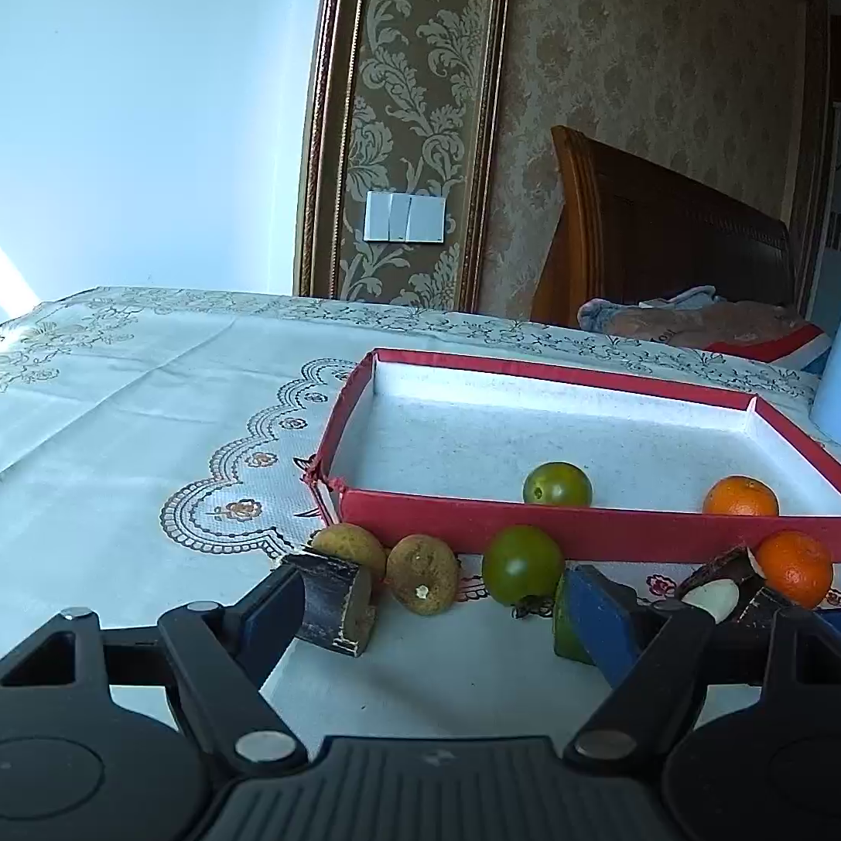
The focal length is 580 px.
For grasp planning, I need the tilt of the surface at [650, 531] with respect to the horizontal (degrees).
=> 80
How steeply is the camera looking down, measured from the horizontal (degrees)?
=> 23
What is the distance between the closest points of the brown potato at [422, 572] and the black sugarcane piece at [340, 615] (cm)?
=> 1.7
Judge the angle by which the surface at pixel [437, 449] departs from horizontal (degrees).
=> 2
